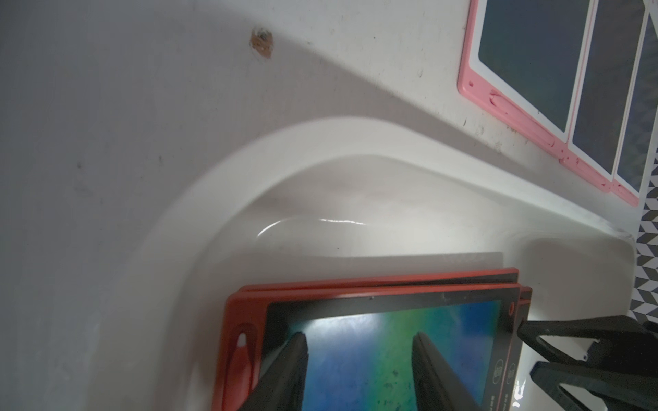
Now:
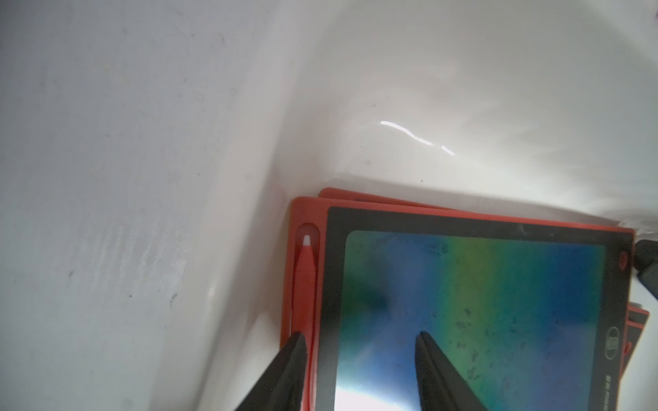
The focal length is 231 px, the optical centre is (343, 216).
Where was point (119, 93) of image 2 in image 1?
out of view
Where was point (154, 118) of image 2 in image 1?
out of view
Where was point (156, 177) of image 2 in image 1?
out of view
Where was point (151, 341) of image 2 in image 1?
out of view
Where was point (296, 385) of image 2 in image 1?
on the gripper
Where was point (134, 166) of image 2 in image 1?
out of view
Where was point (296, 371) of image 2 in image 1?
on the gripper
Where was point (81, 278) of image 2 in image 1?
out of view
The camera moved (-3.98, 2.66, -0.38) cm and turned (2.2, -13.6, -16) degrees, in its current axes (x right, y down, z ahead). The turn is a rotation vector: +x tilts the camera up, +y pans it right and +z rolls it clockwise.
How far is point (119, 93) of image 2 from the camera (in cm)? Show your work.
In image 1: out of view, so can't triangulate
Depth: about 9.0 cm
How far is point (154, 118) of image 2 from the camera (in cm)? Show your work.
In image 1: out of view, so can't triangulate
Depth: about 9.3 cm
